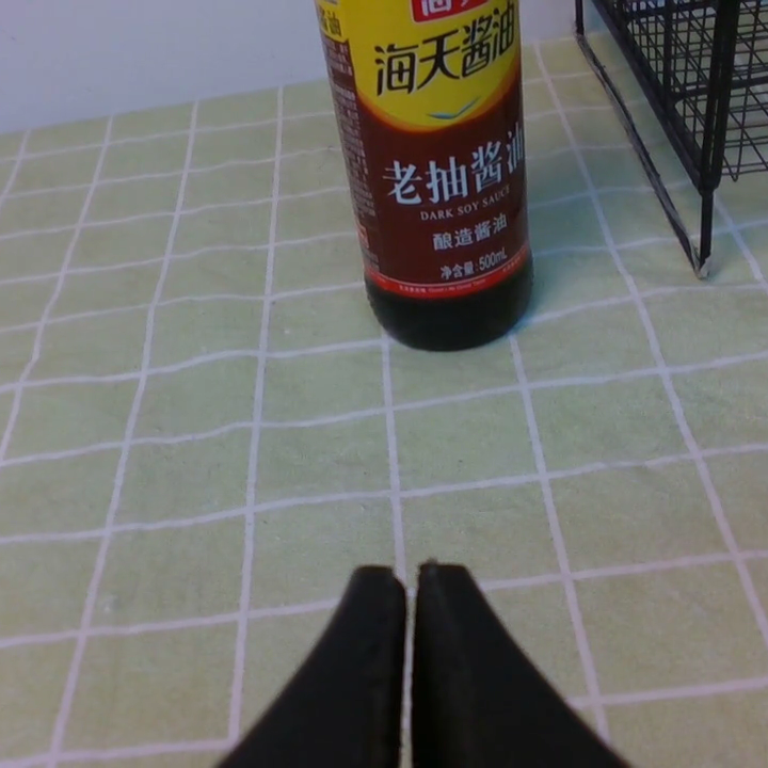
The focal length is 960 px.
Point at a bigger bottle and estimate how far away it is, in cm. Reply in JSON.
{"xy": [424, 54], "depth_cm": 27.7}
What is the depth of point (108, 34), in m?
0.516
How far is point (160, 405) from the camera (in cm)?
35.7
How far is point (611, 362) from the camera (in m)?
0.342
